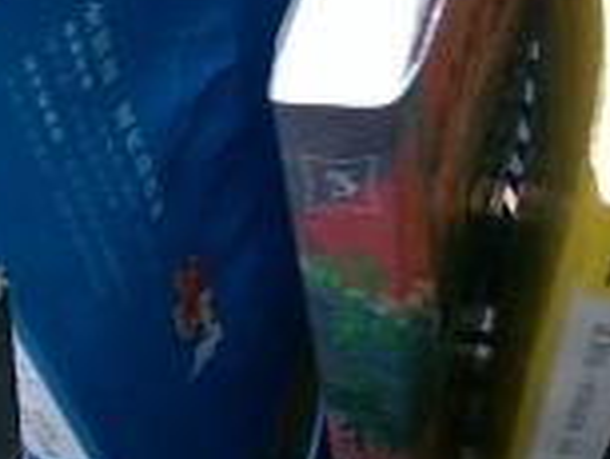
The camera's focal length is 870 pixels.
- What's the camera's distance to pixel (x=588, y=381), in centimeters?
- 15.1 cm or so.
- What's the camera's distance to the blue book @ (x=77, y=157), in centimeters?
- 17.2 cm or so.
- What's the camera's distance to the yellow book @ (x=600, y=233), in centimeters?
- 12.6 cm or so.
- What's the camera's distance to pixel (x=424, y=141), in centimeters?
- 13.1 cm or so.
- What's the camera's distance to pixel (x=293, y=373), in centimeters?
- 29.7 cm or so.
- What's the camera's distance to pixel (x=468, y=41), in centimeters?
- 15.7 cm or so.
